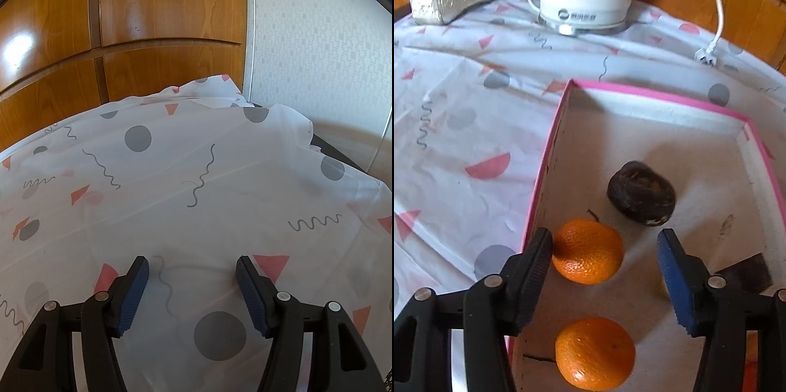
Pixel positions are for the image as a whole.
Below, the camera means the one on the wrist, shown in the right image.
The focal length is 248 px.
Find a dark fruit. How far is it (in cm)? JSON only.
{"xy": [642, 192], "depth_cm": 14.9}
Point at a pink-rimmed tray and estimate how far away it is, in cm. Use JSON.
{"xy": [542, 178], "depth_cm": 15.0}
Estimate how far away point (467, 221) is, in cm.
14.9
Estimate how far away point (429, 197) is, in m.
0.152
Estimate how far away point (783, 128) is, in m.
0.282
